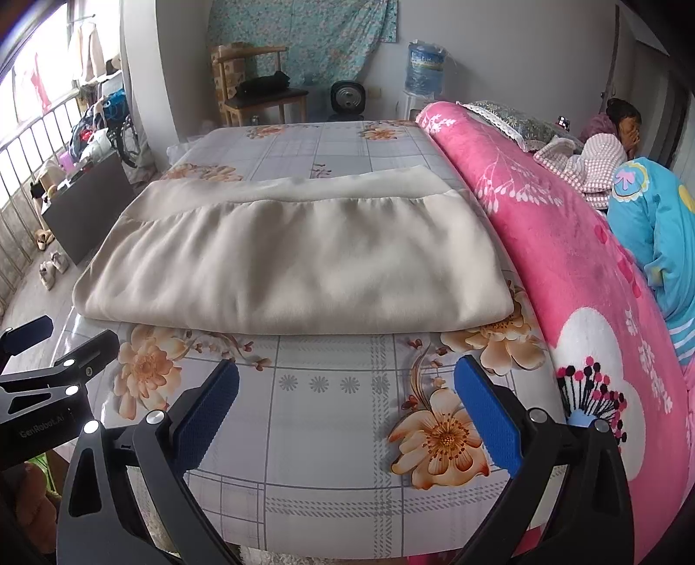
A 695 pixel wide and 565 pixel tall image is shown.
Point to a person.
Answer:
[623, 119]

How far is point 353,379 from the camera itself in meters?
0.209

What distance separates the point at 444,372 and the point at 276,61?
1801 mm

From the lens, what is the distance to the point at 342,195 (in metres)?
0.300

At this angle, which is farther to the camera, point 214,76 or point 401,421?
point 214,76

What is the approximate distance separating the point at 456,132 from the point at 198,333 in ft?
2.108

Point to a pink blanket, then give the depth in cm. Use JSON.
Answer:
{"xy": [565, 270], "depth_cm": 23.8}

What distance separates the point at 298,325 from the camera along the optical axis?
21.7cm

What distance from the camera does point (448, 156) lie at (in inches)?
20.11

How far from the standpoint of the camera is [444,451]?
167 mm

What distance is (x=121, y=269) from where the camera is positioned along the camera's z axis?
247mm

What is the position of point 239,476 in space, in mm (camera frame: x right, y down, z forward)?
(-80, 143, 154)

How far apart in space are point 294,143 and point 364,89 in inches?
54.30

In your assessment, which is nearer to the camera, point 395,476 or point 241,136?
point 395,476

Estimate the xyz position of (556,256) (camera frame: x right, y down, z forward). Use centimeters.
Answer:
(26.3, -3.8, 25.3)

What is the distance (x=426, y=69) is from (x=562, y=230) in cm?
165.5

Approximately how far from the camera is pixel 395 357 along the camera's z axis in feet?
0.724

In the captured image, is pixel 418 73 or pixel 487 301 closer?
pixel 487 301

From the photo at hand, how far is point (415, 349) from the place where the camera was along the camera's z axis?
224mm
